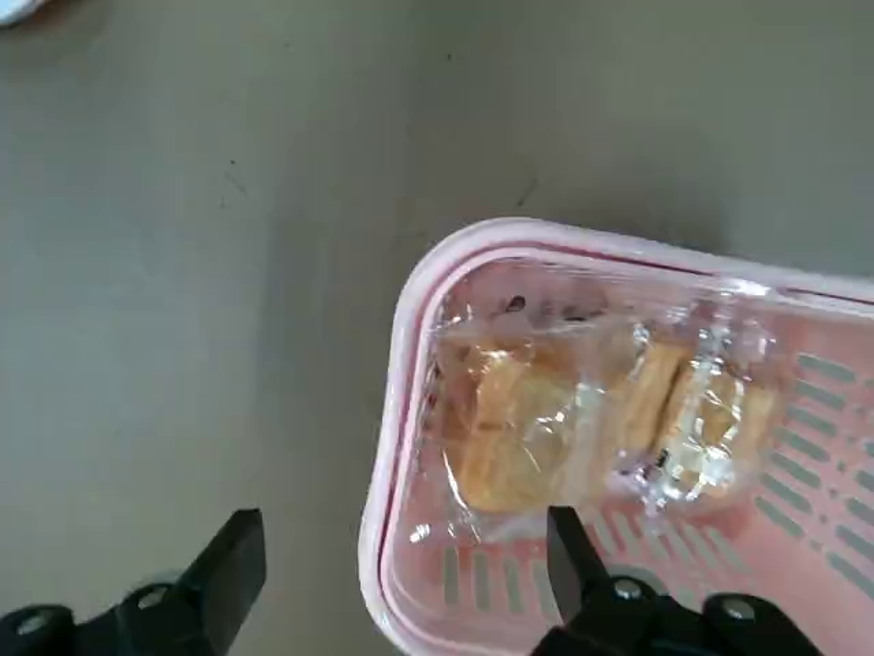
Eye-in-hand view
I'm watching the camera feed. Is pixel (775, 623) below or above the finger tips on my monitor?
below

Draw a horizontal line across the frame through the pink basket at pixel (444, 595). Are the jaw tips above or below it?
above

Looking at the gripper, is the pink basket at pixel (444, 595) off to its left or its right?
right

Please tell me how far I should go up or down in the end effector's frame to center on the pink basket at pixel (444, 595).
down by 10.3 centimeters

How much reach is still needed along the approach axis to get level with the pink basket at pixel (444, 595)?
11.8 centimeters

